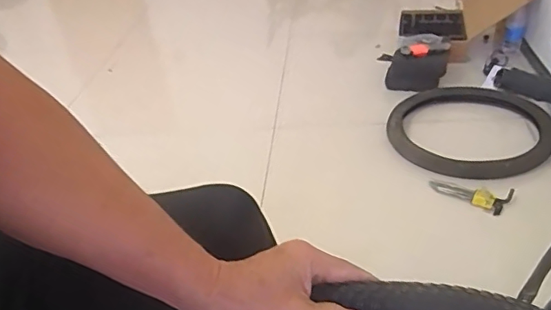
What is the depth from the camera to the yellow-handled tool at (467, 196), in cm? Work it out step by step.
Edges: (429, 185), (513, 194)
Real size across the view ≈ 22.1 cm
Size in pixels = √((513 − 429)² + (194 − 185)²) = 84 px
Focal length ≈ 520 px
Depth = focal length × real size ÷ size in pixels = 520 × 22.1 ÷ 84 = 136.8 cm
